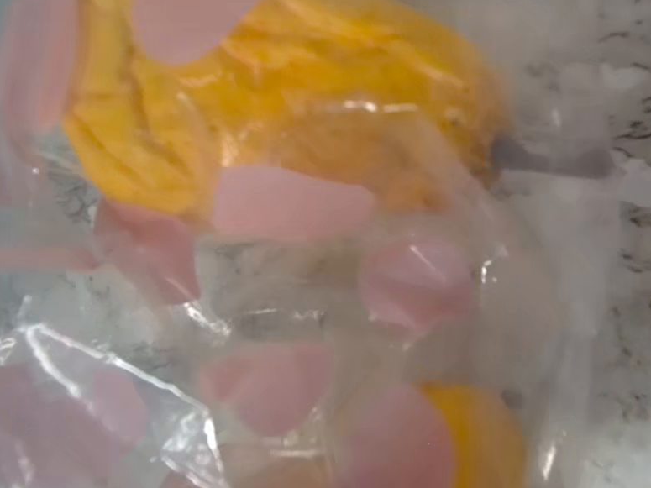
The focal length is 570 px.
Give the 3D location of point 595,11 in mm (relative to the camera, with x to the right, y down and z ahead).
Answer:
(60, -49, 115)

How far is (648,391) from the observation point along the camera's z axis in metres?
0.116

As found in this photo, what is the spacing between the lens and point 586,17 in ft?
0.380

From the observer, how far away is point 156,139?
0.109 meters

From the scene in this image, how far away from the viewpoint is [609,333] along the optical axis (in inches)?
4.70

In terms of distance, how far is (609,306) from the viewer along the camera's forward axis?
119mm

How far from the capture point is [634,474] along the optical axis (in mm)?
119

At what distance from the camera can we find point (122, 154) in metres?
0.112

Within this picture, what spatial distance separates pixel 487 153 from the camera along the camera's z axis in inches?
5.04

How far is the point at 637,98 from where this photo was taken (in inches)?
4.41
